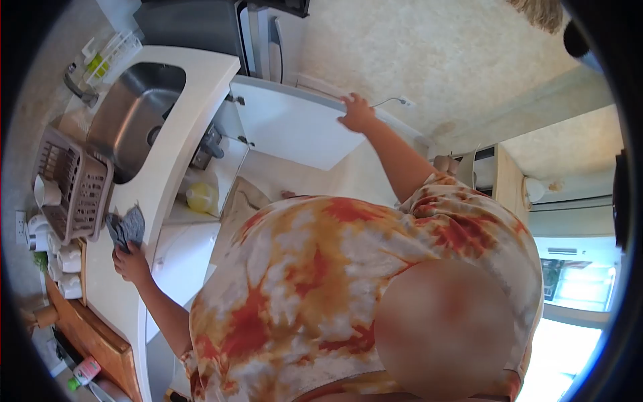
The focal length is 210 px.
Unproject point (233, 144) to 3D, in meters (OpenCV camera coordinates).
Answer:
(-0.504, -0.352, 1.159)

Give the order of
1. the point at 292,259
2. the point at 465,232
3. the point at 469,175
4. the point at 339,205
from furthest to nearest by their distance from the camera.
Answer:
the point at 469,175
the point at 339,205
the point at 292,259
the point at 465,232

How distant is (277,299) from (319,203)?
0.107 metres

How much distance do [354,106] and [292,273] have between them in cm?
42.8

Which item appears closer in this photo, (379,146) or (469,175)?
(379,146)

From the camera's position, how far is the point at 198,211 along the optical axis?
3.078 feet

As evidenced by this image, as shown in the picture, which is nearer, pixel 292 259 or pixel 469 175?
pixel 292 259

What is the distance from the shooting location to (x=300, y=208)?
0.220 m

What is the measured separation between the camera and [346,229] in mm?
180

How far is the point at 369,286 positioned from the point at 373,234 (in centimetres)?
5.1

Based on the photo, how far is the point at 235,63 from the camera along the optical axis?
0.446m

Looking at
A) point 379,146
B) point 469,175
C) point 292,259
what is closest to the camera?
point 292,259

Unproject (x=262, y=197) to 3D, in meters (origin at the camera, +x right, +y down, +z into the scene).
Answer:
(-0.340, -0.025, 1.281)

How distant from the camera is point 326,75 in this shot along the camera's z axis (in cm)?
124.9

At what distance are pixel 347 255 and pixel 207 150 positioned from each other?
3.623 feet

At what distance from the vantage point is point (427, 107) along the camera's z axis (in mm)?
1150

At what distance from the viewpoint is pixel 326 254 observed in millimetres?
164

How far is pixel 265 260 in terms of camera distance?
0.631 ft

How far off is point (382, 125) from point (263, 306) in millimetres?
405

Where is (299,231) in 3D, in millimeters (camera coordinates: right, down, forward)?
(-15, 28, 189)

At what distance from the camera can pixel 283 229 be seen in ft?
0.651

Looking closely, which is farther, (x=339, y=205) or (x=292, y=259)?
(x=339, y=205)

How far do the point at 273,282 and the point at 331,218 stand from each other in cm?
8.2
